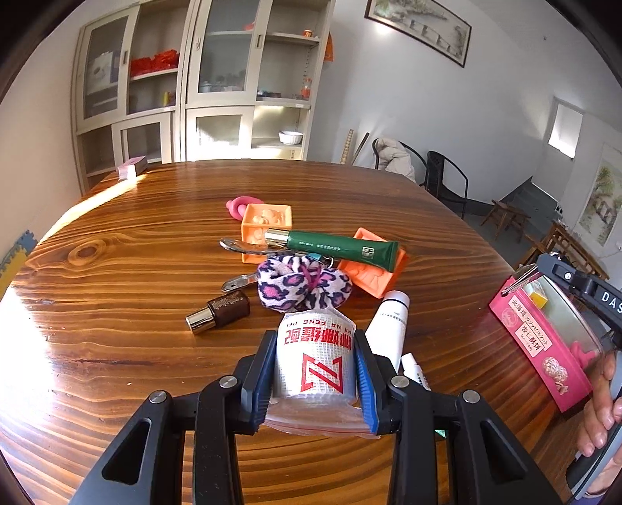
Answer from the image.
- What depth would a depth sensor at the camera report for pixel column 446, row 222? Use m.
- Approximately 0.49 m.
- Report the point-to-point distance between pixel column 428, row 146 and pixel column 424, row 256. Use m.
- Somewhere around 2.29 m.
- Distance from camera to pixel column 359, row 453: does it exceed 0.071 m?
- Yes
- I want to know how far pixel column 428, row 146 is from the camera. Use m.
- Depth: 2.08 m.
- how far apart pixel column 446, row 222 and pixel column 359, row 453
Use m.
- About 0.50 m, straight-line.
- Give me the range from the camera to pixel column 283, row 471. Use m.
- The camera is 0.11 m from pixel column 283, row 471.
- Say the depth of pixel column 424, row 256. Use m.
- Its depth is about 0.35 m.
